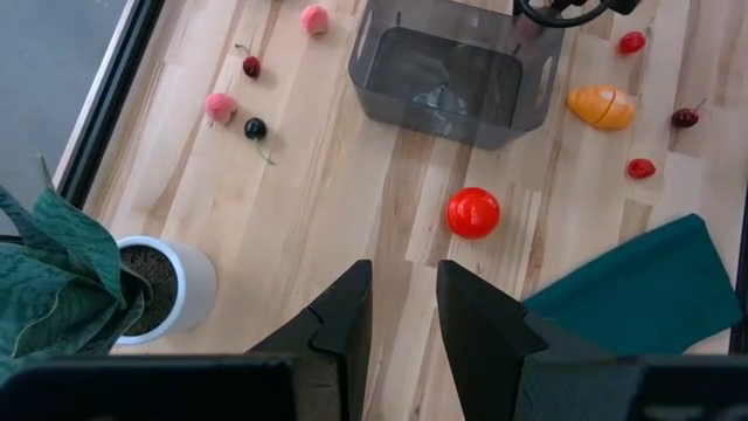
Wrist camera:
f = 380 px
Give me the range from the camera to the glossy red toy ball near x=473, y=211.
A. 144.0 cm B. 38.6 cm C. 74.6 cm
B
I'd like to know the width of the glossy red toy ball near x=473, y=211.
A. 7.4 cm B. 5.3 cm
B
